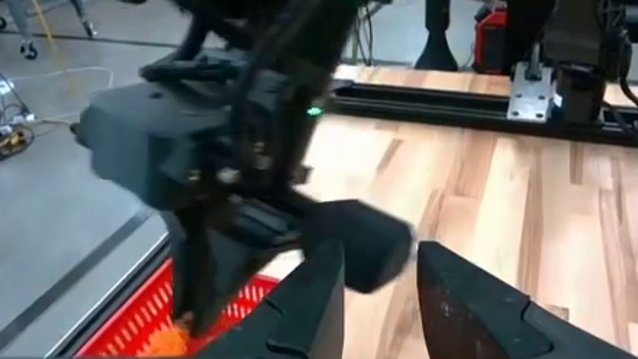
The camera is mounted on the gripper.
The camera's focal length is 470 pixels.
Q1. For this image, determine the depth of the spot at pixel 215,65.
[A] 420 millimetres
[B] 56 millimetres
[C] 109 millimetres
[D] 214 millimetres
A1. D

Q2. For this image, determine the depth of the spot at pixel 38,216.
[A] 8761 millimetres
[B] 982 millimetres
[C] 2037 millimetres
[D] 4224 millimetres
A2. C

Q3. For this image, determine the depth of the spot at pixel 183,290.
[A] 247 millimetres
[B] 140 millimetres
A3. A

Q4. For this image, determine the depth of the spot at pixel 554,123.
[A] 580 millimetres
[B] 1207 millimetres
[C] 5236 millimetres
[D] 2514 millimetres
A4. A

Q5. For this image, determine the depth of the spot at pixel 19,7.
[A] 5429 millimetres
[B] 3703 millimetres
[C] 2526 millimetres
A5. B

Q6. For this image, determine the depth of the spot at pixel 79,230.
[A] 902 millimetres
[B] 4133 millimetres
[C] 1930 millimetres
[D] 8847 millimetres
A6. C

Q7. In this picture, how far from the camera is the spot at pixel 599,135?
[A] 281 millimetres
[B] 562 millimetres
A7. B

